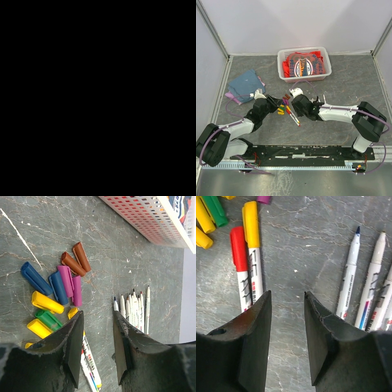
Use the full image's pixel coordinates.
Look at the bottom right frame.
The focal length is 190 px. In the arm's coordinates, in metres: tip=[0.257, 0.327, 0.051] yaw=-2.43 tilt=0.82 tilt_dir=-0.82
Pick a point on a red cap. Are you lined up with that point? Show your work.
Red cap: pixel (238, 248)
Where the gripper would land if lowered vertically: (289, 290)
Error right in the image ≈ -0.047 m
Error up in the image ≈ 0.040 m
Image right, in the arm's axes = (cos(yaw), sin(yaw)) = (cos(-2.43), sin(-2.43)) = (-0.757, -0.653)
Image up, in the arm's axes = (-sin(yaw), cos(yaw)) = (0.653, -0.757)
Move = error right * image right + error up * image up = -0.047 * (-0.757, -0.653) + 0.040 * (0.653, -0.757) = (0.062, 0.000) m
Goal = tip + move = (0.257, 0.327) + (0.062, 0.000) = (0.319, 0.327) m
Length of the move = sqrt(0.062^2 + 0.000^2) = 0.062 m
Lined up (within 0.02 m)? 0.062 >= 0.02, so no
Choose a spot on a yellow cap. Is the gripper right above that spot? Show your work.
Yellow cap: pixel (250, 225)
Where the gripper would land if lowered vertically: (289, 290)
Error right in the image ≈ -0.035 m
Error up in the image ≈ 0.062 m
Image right, in the arm's axes = (cos(yaw), sin(yaw)) = (cos(-2.43), sin(-2.43)) = (-0.757, -0.653)
Image up, in the arm's axes = (-sin(yaw), cos(yaw)) = (0.653, -0.757)
Move = error right * image right + error up * image up = -0.035 * (-0.757, -0.653) + 0.062 * (0.653, -0.757) = (0.067, -0.024) m
Goal = tip + move = (0.257, 0.327) + (0.067, -0.024) = (0.324, 0.303) m
Length of the move = sqrt(0.067^2 + (-0.024)^2) = 0.071 m
Lined up (within 0.02 m)? 0.071 >= 0.02, so no
